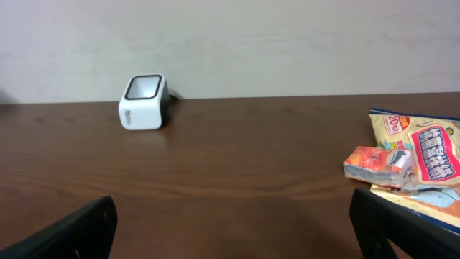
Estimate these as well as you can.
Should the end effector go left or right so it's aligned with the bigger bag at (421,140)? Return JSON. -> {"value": "right"}
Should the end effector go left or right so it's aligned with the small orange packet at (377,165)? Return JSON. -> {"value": "right"}
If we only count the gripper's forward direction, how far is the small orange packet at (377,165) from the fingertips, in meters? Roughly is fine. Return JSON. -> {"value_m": 0.19}
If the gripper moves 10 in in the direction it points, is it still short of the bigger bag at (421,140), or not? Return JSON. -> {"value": false}
